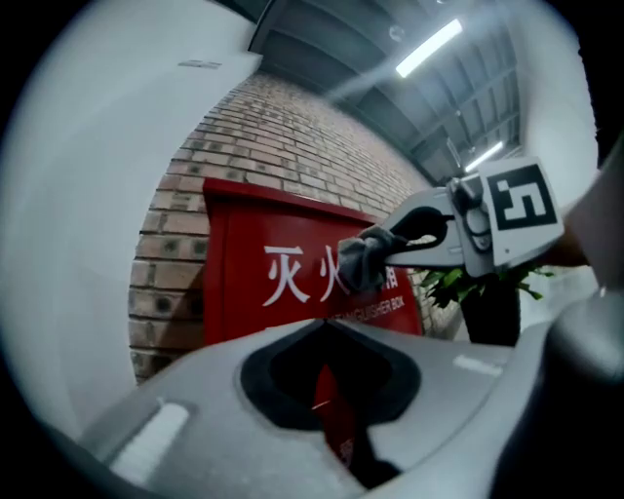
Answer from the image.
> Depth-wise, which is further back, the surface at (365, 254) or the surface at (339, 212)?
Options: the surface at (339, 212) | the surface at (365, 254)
the surface at (339, 212)
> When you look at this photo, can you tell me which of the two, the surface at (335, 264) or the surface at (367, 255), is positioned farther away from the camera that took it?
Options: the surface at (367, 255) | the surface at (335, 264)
the surface at (335, 264)
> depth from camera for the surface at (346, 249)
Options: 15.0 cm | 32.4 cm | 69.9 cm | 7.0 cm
15.0 cm
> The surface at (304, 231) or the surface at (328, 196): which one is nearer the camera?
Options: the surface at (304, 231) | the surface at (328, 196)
the surface at (304, 231)
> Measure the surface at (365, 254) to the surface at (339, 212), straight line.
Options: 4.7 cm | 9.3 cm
9.3 cm
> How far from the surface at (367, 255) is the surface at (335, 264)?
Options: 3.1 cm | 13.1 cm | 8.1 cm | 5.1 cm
5.1 cm
